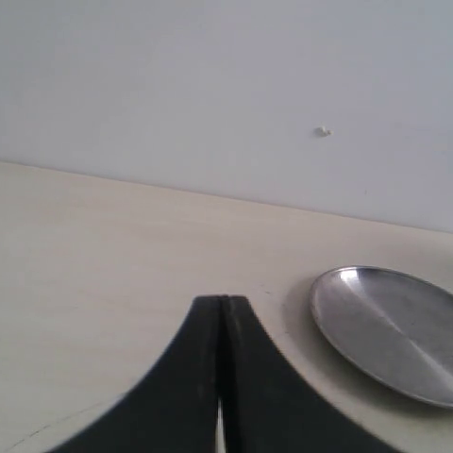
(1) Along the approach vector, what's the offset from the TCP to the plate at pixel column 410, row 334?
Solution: Roughly 29.9 centimetres
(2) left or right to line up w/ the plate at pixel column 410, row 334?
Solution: Right
